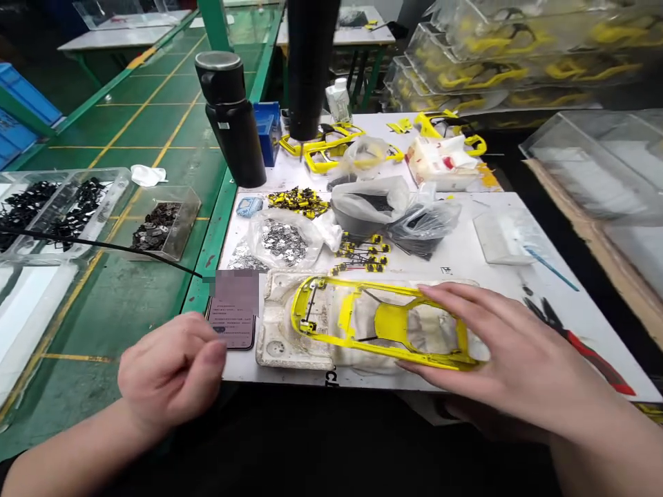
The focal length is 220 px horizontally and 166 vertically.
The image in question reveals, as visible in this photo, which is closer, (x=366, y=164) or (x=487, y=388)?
(x=487, y=388)

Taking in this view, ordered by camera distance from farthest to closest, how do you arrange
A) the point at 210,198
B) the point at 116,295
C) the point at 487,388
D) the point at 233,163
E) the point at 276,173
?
the point at 276,173 → the point at 210,198 → the point at 233,163 → the point at 116,295 → the point at 487,388

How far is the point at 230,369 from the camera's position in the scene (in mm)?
285

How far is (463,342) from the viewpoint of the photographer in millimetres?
286

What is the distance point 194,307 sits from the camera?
12.78 inches

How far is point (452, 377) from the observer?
22.7 centimetres

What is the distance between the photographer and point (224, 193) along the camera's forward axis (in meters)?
0.482

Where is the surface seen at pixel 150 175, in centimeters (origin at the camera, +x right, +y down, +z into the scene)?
(-45.8, -24.8, 47.5)

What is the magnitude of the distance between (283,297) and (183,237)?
279 millimetres

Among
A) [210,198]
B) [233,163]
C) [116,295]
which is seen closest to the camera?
[116,295]

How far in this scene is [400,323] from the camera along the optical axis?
30.0cm

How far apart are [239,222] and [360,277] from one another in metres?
0.275

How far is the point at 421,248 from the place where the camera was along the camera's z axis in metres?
0.411

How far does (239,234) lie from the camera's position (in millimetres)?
407

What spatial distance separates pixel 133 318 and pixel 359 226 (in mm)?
457

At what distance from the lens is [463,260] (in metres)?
0.450

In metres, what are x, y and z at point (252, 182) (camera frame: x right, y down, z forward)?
(-0.185, -0.205, 0.487)

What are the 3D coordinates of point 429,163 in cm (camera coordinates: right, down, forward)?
(20.1, -23.8, 52.0)

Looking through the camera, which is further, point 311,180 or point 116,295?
point 311,180

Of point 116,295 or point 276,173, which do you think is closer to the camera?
point 116,295

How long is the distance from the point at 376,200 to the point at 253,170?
27.5 cm

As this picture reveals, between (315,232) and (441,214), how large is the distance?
205 millimetres

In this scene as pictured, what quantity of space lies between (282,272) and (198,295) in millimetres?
170
